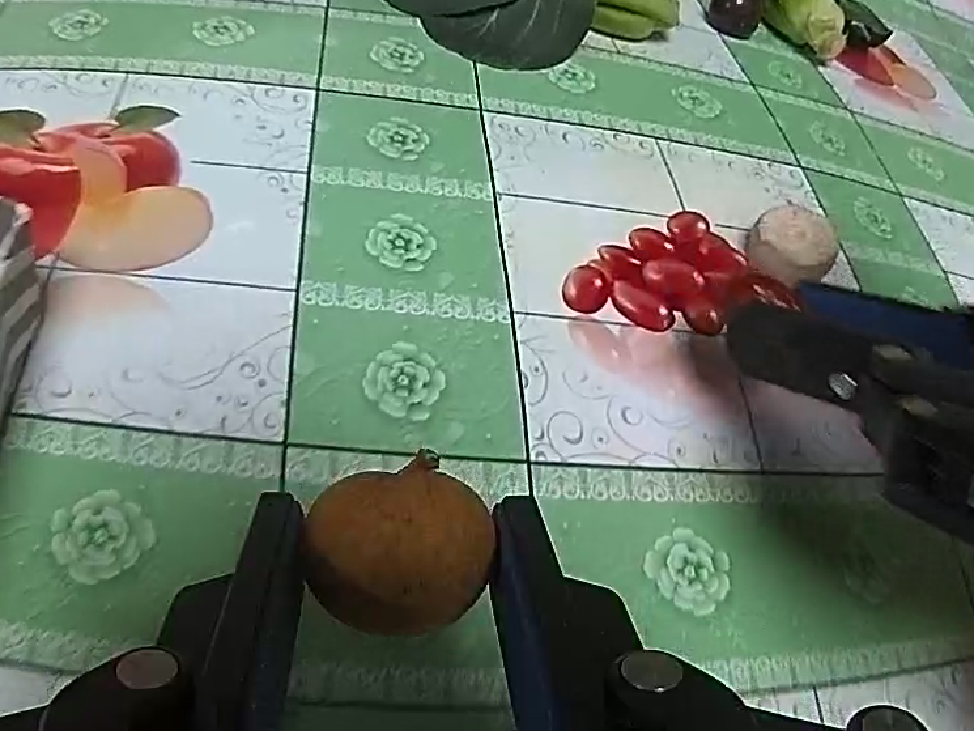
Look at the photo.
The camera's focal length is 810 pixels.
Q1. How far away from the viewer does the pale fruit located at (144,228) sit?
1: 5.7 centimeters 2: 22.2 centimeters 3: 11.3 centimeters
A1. 2

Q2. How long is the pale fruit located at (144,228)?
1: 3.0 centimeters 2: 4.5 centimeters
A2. 2

